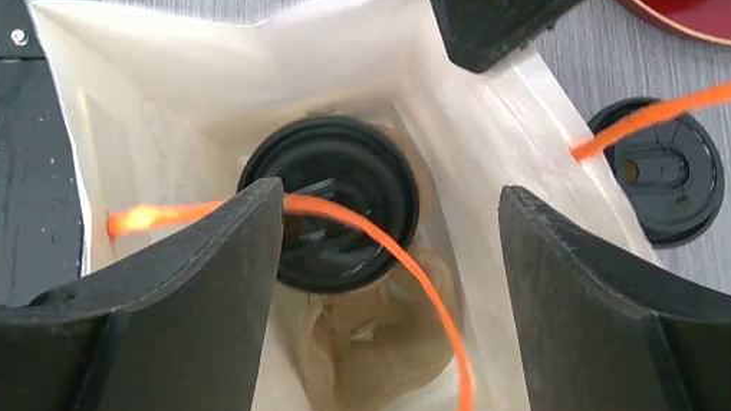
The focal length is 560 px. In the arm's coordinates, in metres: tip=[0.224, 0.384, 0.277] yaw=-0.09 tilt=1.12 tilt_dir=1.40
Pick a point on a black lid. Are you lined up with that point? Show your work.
Black lid: pixel (665, 167)
Spot straight below the gripper: (350, 229)
Error right in the picture: about 0.176 m
Error up in the picture: about 0.038 m
Picture right, in the arm's axes = (cos(yaw), sin(yaw)) = (cos(-0.09), sin(-0.09)) = (0.996, -0.090)
Picture up, in the arm's axes = (-sin(yaw), cos(yaw)) = (0.090, 0.996)
Move = error right * picture right + error up * picture up = 0.176 * (0.996, -0.090) + 0.038 * (0.090, 0.996) = (0.179, 0.022) m
New position = tip + move = (0.224, 0.384) + (0.179, 0.022) = (0.403, 0.406) m
Length of the move = sqrt(0.179^2 + 0.022^2) = 0.180 m
Lined up (within 0.02 m)? 0.180 >= 0.02, so no
